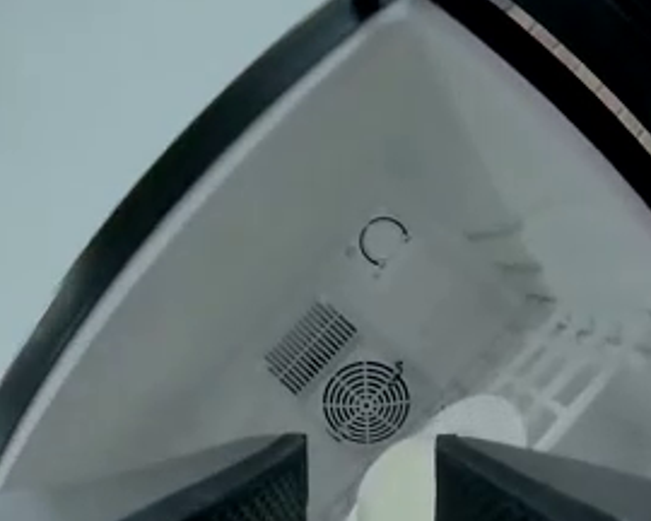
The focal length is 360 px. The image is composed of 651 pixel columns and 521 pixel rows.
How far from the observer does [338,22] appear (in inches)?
5.23

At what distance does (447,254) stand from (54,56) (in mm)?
660

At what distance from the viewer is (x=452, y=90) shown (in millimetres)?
149

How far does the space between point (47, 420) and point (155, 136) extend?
399mm

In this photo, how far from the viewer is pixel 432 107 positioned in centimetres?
16.7

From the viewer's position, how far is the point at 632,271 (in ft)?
0.473

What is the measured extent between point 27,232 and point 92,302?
47.2 cm

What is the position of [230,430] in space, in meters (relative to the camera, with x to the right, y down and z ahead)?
(-0.099, 0.173, 0.350)

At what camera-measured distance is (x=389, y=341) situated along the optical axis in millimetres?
329

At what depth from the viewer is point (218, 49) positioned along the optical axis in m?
0.456

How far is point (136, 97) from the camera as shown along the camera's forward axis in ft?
1.514

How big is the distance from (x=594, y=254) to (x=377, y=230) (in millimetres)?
196

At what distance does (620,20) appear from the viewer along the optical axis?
0.271ft

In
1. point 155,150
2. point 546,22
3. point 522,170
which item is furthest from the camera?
point 155,150

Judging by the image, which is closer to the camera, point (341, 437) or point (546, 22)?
point (546, 22)

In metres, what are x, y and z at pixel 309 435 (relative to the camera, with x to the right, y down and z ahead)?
(-0.017, 0.171, 0.336)

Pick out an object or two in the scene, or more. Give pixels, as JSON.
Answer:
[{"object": "wire shelf", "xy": [589, 363]}]

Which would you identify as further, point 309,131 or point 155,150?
point 155,150
